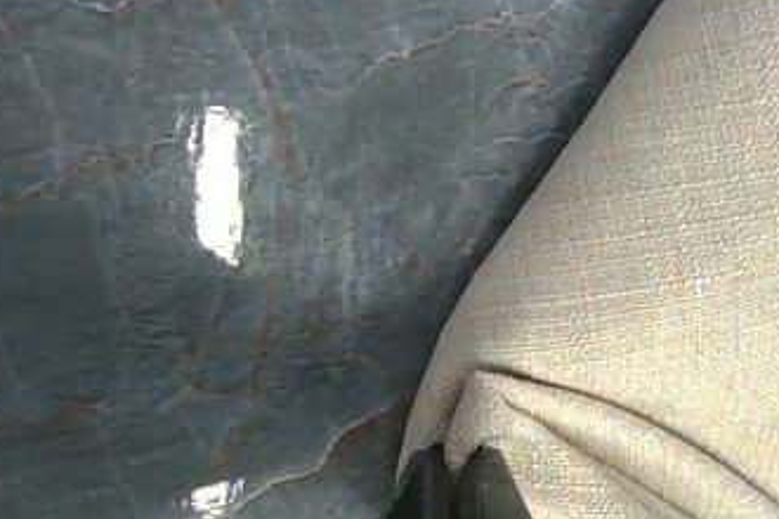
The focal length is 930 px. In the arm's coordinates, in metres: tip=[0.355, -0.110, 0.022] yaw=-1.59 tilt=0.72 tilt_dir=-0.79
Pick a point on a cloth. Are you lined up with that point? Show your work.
Cloth: pixel (766, 258)
Going straight down, the gripper lands at: (418, 438)
Error right in the picture ≈ 0.050 m
Error up in the picture ≈ 0.031 m
Picture right, in the arm's axes = (cos(yaw), sin(yaw)) = (cos(-1.59), sin(-1.59)) = (-0.019, -1.000)
Picture up, in the arm's axes = (-sin(yaw), cos(yaw)) = (1.000, -0.019)
Move = error right × picture right + error up × picture up = 0.050 × (-0.019, -1.000) + 0.031 × (1.000, -0.019) = (0.030, -0.051) m
Goal = tip + move = (0.355, -0.110) + (0.030, -0.051) = (0.385, -0.161) m
Length of the move = √(0.030² + (-0.051)²) = 0.059 m
Lined up (within 0.02 m)? 0.059 ≥ 0.02, so no
